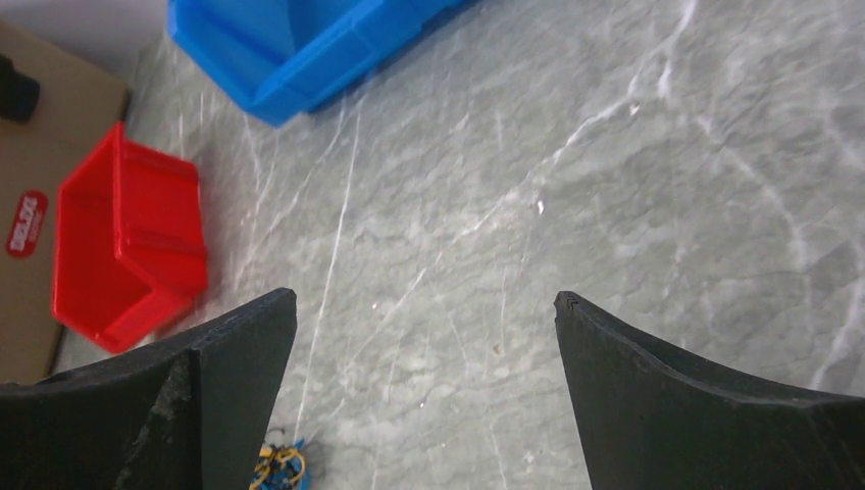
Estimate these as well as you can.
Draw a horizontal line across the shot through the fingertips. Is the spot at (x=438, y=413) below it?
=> Yes
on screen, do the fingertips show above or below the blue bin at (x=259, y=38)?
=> Below
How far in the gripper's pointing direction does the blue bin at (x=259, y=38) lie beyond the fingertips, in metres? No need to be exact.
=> 0.29 m
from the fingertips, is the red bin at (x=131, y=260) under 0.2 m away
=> No
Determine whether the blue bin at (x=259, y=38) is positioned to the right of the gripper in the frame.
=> No
